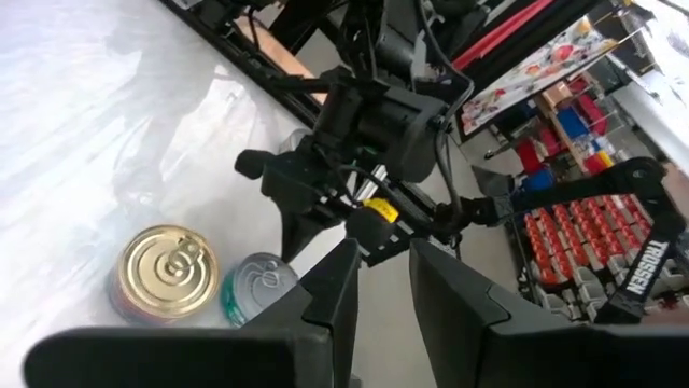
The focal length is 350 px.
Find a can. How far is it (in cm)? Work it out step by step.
Location: (164, 281)
Endpoints: (143, 231), (179, 318)
Size in the image = sqrt((179 - 143)^2 + (318 - 231)^2) = 94 px
Real size: about 8.2 cm
Distance = focal length * real size / size in the image = 350 * 8.2 / 94 = 30.5 cm
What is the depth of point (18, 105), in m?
0.326
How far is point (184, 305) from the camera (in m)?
0.298
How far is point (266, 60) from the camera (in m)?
0.631
